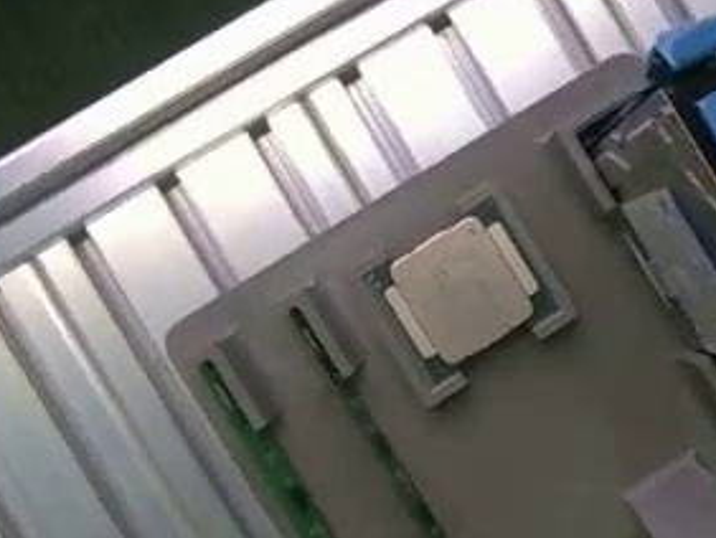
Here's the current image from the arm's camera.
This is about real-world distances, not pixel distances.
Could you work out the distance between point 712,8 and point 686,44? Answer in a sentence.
It comes to 7.0 inches.
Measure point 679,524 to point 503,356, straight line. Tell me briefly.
3.6 inches or so.
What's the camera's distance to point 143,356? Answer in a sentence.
That's 15.5 inches.
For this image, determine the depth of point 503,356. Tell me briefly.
Around 14.5 inches.
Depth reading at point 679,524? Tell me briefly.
Approximately 11.9 inches.
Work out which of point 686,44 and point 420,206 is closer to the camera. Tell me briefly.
Looks like point 686,44.
